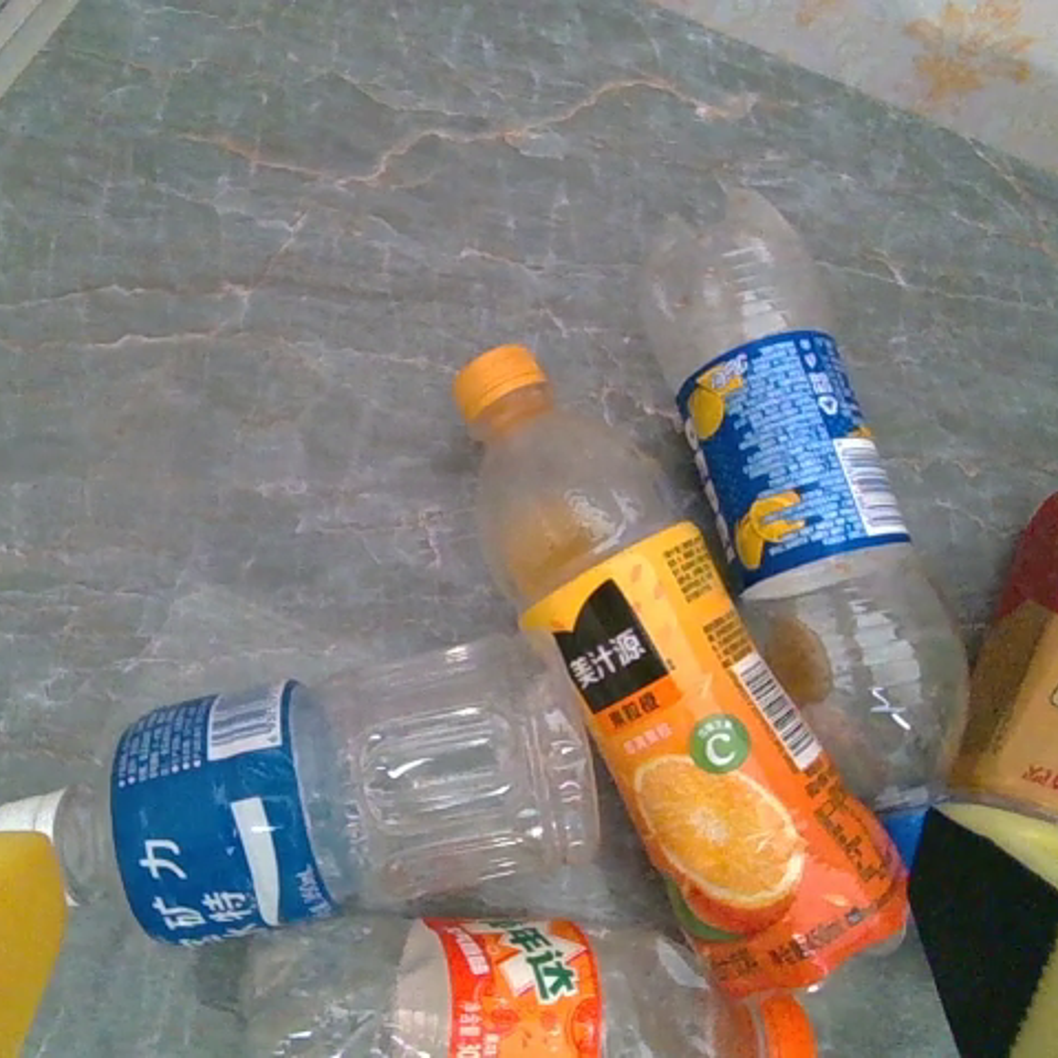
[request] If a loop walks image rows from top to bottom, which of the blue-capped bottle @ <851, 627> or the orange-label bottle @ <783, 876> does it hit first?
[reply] the blue-capped bottle
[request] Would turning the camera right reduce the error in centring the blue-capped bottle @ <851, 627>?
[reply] yes
